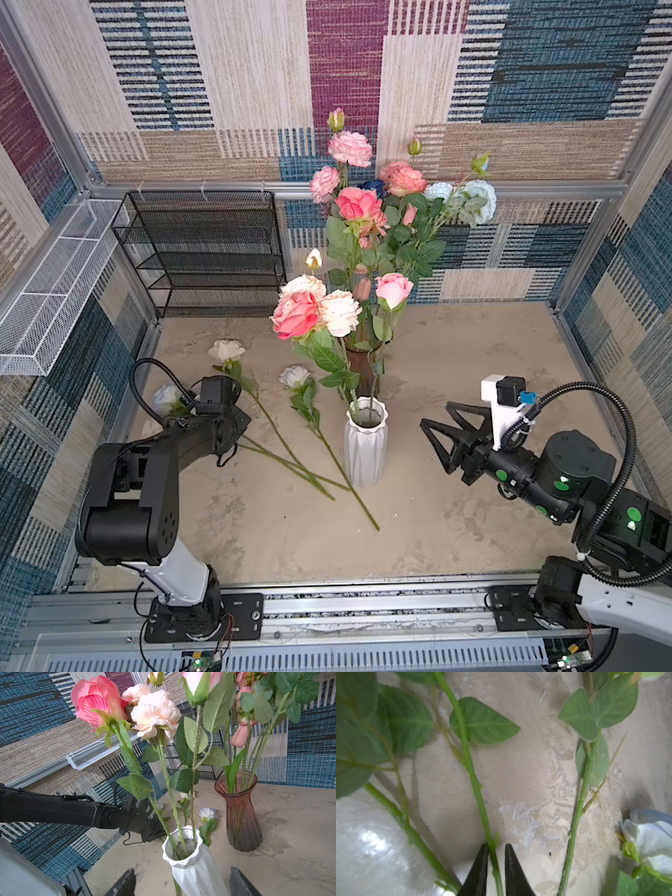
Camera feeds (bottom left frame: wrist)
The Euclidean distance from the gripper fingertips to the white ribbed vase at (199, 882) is 16.1cm.
